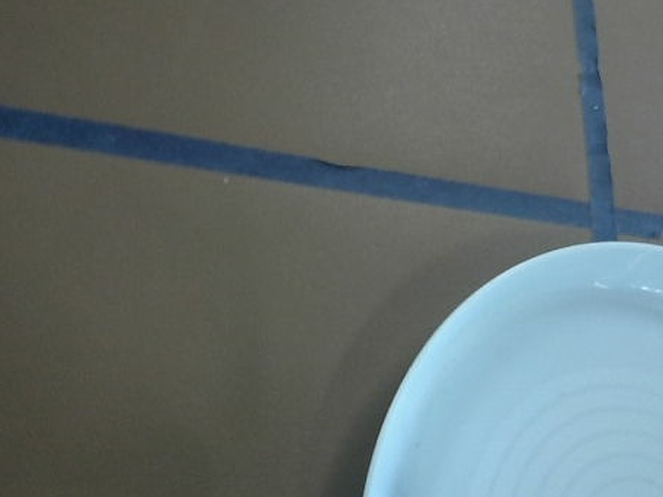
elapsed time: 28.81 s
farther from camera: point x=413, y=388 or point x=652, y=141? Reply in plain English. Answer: It's point x=652, y=141.
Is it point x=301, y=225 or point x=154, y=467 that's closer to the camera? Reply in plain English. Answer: Point x=154, y=467 is nearer.
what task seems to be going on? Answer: hard to tell, maybe reaching for a plate
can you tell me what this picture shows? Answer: part of a shiny white plate sits in the lower right on a brownish surface marked with crossing strips of blue tape.
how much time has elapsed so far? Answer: 28.81 s
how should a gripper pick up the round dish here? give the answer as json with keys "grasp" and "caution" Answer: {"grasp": "pinch it by the rim and lift slowly while keeping it level", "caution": "it may be breakable, so grip gently and don't drop it"}
